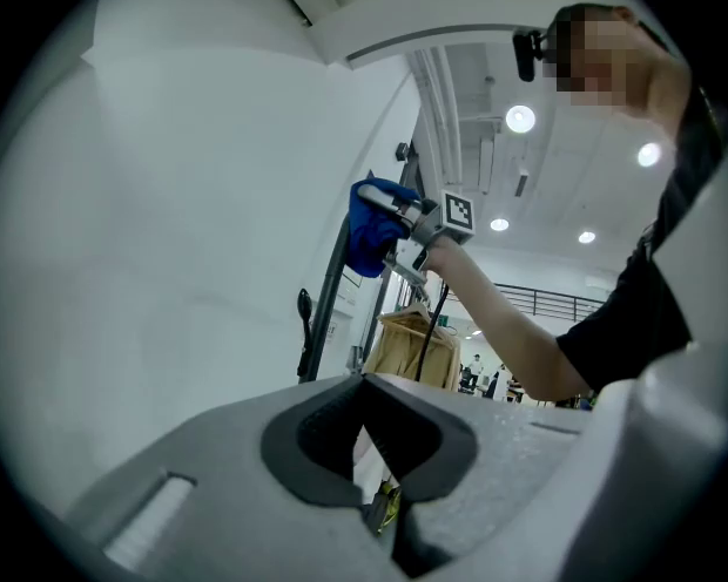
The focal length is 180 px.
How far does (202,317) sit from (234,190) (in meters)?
0.375

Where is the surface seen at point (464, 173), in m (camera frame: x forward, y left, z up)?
(3.213, -2.232, 2.639)

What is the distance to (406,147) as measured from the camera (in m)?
1.278

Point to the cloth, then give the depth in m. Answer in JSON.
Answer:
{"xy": [372, 227], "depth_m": 0.276}

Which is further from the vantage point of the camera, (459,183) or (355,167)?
(459,183)

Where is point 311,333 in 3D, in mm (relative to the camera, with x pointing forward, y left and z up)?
(244, 75, -61)

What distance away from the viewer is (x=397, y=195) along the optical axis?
0.807 feet

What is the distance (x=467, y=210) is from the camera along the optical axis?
246mm

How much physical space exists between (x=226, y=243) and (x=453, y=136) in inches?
143.14

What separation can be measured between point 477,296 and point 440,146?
3659 millimetres

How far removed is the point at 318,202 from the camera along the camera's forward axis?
2.343 feet

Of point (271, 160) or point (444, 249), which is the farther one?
point (271, 160)

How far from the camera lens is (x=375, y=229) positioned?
276mm

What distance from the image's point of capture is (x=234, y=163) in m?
0.381

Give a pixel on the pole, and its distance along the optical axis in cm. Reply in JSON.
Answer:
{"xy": [322, 309], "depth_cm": 25.4}

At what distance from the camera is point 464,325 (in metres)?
4.704

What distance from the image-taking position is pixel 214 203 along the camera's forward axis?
36.9 cm

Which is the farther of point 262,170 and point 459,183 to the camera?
point 459,183

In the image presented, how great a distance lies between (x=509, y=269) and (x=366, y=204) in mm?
5875
